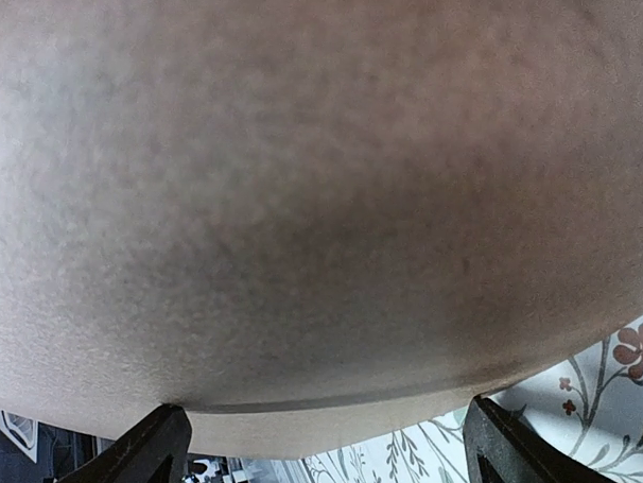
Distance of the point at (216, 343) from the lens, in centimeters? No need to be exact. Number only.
6

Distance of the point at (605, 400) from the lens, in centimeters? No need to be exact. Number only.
6

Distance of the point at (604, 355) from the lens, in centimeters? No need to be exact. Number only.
6

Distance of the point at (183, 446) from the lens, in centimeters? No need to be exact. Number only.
9

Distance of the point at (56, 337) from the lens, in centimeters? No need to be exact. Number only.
6

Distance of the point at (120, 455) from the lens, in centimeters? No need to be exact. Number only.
6

